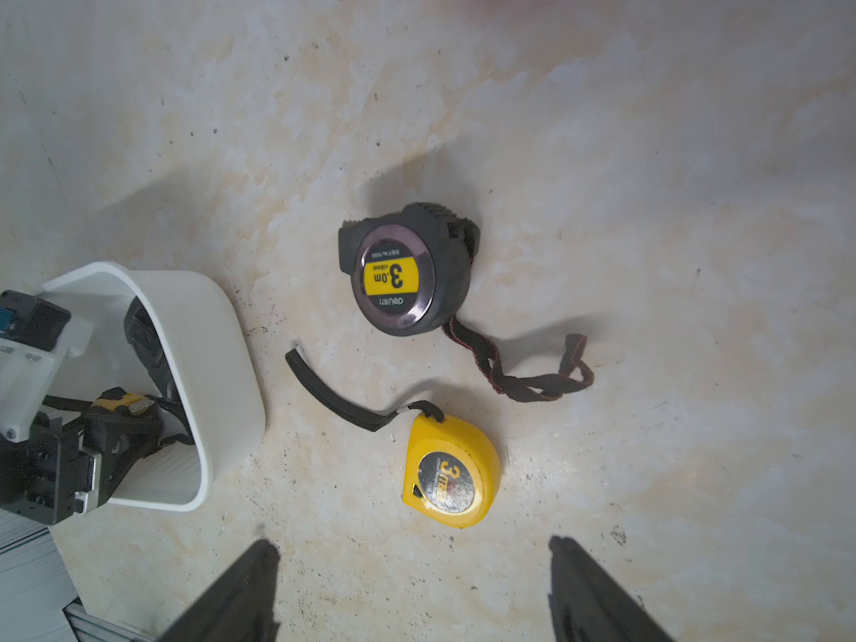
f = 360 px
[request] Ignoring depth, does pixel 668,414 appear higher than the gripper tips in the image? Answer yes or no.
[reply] yes
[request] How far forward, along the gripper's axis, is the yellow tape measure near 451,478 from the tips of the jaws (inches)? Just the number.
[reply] 3.5
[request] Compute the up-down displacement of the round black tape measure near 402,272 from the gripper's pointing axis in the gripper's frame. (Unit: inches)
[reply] 1.5 up
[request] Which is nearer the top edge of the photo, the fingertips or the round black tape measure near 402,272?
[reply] the round black tape measure near 402,272
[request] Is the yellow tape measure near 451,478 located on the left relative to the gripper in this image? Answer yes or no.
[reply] no
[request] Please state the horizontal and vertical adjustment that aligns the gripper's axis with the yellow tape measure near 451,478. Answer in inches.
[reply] 0.7 right, then 2.7 down
